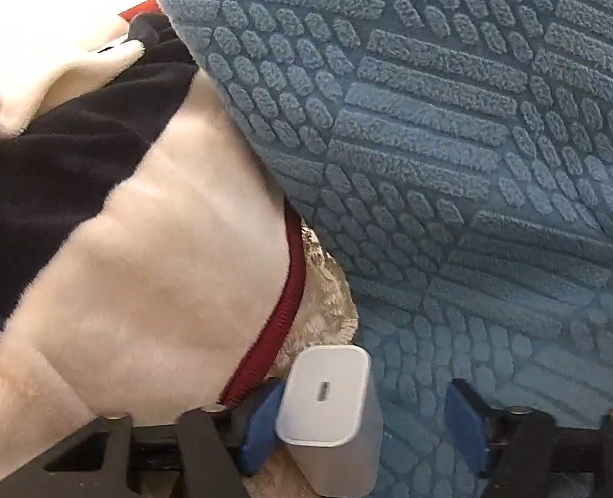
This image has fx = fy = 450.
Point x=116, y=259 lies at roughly 124 millimeters from the camera.
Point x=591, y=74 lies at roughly 138 millimeters from the camera.
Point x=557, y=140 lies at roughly 156 millimeters from the camera.
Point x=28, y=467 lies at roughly 68 millimeters from the camera.
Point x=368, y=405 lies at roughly 147 millimeters from the camera.
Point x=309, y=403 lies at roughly 146 millimeters from the camera.
